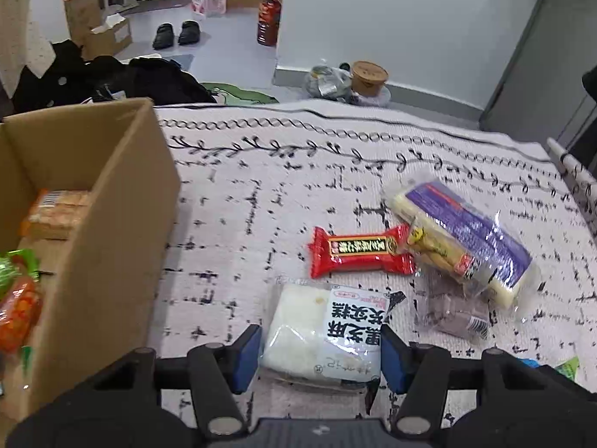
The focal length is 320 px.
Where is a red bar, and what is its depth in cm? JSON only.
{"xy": [364, 251], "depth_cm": 19.8}
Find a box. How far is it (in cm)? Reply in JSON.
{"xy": [106, 207], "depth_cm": 11.6}
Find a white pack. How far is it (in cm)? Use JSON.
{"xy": [327, 333], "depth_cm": 13.3}
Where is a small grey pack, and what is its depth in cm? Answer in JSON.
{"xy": [453, 316], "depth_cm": 17.6}
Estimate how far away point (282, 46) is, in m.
1.000
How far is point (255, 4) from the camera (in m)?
1.633
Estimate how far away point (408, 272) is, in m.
0.202
